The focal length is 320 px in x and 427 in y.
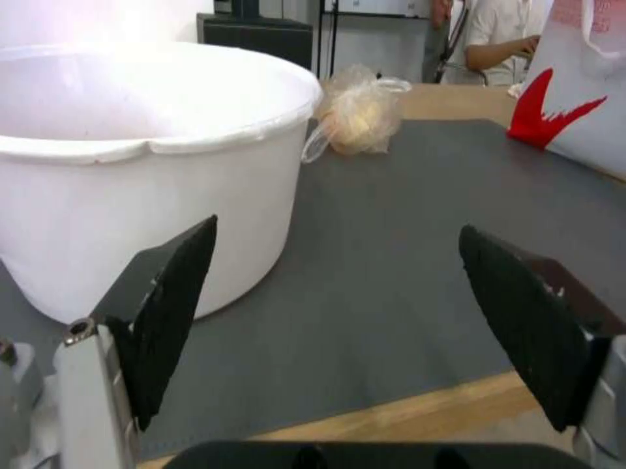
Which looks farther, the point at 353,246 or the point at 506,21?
the point at 506,21

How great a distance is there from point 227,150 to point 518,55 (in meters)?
2.05

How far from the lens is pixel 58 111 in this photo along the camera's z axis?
254mm

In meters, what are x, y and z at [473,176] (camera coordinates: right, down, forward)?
(0.202, -0.057, 0.404)

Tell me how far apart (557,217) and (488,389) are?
0.25 metres

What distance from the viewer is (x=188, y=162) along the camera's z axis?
14.1cm

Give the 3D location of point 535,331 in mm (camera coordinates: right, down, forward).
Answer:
(66, 21, 94)

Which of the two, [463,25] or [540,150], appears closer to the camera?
[540,150]

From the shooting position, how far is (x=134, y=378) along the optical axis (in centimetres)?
7.7

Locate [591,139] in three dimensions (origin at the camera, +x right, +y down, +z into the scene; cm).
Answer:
(37.2, -9.8, 42.4)

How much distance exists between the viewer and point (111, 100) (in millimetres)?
287

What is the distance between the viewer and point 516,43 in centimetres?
171.2

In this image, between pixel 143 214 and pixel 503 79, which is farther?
pixel 503 79

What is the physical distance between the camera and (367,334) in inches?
7.98

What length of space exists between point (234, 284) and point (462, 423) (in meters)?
0.15

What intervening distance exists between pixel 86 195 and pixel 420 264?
226 millimetres

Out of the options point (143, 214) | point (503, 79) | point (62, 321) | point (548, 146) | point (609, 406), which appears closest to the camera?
point (609, 406)

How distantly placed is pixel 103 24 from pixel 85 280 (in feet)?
2.08

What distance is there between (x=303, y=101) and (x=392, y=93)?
208mm

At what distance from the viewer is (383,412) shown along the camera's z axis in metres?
0.17

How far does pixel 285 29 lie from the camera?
0.60 m

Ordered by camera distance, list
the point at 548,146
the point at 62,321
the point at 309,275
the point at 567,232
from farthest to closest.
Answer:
the point at 548,146 → the point at 567,232 → the point at 309,275 → the point at 62,321

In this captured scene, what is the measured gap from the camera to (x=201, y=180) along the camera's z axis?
14.9 centimetres
